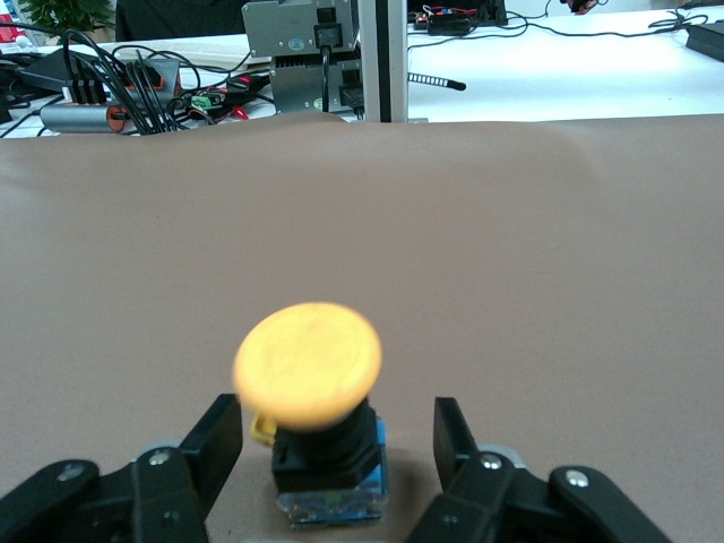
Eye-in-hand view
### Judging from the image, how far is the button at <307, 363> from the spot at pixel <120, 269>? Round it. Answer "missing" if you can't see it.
22 centimetres

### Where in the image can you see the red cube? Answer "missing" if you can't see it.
missing

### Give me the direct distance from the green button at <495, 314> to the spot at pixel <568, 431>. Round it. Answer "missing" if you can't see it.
missing

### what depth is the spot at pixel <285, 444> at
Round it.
12 centimetres

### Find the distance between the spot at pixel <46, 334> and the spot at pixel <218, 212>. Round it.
14 centimetres

